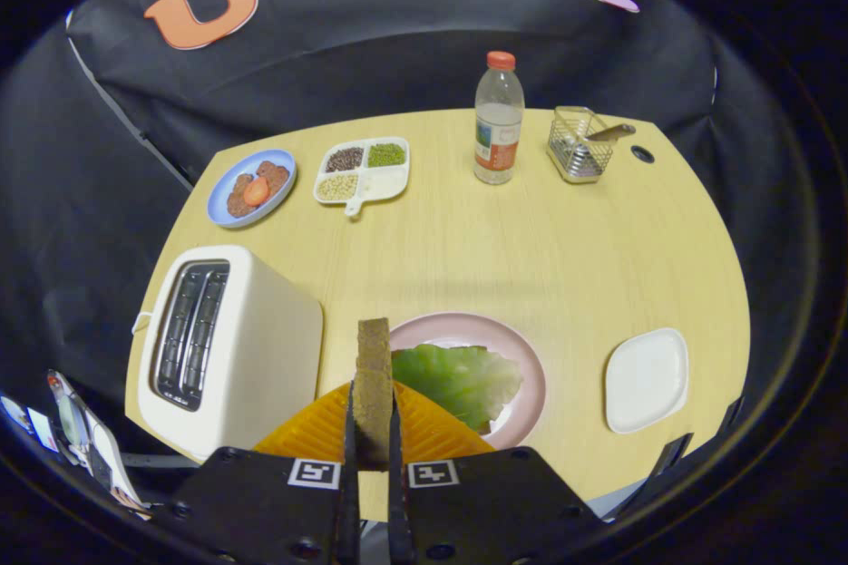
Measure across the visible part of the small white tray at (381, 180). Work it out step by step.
Physical size ≈ 16.4 cm
Edge pixels: (312, 184), (409, 170)
Apparent size = √((409 - 312)² + (184 - 170)²) = 98 px
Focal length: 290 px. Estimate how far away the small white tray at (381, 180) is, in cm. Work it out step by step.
Distance from the camera = focal length · physical size / apparent size = 290 · 16.4 / 98 = 48.5 cm
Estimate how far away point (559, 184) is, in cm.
39.4
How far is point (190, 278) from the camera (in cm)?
23.5
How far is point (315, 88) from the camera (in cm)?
59.1
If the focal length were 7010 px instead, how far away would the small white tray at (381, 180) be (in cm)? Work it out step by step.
Distance from the camera = focal length · physical size / apparent size = 7010 · 16.4 / 98 = 1173.1 cm
